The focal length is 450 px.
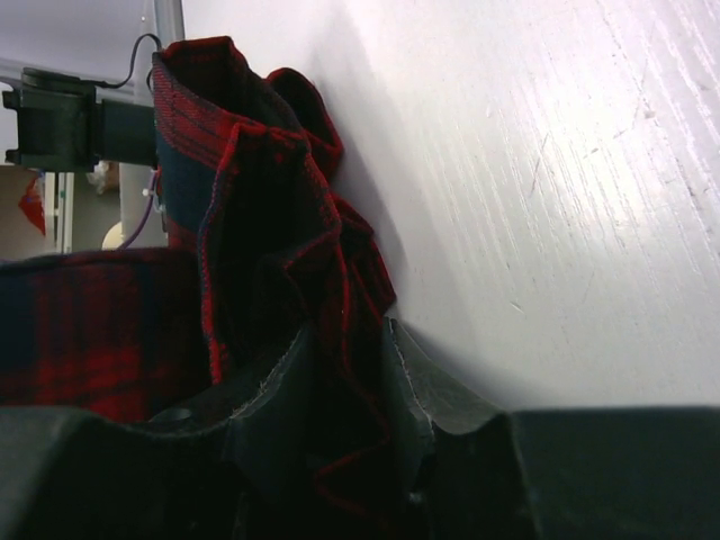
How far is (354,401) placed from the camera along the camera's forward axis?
13.6 centimetres

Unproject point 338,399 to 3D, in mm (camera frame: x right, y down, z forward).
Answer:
(-7, 39, 138)

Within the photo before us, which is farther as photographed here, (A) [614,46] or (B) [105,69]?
(B) [105,69]

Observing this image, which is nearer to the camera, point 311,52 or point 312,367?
point 312,367

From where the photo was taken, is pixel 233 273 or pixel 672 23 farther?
pixel 233 273

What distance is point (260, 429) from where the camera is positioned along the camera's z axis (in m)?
0.076

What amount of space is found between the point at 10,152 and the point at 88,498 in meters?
0.457

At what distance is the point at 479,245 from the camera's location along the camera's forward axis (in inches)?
4.76

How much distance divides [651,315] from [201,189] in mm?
125

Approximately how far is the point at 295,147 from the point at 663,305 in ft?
0.340

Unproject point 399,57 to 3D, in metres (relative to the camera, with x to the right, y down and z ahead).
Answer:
(0.013, -0.072, 0.148)

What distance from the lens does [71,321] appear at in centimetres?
12.3

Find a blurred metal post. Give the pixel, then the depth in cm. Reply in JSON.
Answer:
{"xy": [170, 21], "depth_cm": 48.5}

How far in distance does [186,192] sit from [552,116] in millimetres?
110

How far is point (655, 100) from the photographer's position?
84 mm

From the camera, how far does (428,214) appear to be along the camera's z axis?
0.138 meters

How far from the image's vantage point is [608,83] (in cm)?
9.1

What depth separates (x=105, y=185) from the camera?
7.315 feet
